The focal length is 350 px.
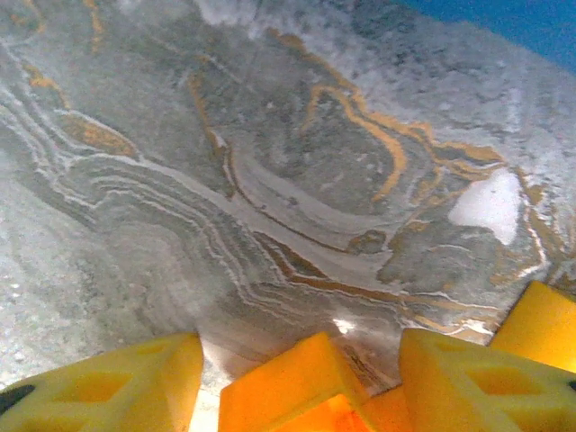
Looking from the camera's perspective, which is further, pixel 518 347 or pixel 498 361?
pixel 518 347

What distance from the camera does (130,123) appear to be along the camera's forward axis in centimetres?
7.2

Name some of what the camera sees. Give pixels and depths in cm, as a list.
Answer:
- orange brick (288, 387): 8.0 cm

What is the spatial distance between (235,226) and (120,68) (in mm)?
40

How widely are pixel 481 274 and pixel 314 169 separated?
2.23 inches

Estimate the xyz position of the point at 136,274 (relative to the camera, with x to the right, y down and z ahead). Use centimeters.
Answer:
(-3.7, 1.3, 8.2)

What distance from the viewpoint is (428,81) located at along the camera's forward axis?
0.08 meters

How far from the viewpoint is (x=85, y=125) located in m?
0.07

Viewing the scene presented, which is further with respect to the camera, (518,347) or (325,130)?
(518,347)

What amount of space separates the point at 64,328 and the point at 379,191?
0.08 meters

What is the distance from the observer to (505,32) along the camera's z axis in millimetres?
77

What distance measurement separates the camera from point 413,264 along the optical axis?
93mm

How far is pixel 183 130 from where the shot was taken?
0.07m

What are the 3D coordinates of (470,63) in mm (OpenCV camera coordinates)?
(40, -34, 78)

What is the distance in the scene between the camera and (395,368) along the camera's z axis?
0.10 m

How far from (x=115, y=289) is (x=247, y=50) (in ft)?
0.20

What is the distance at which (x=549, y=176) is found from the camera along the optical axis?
0.09m
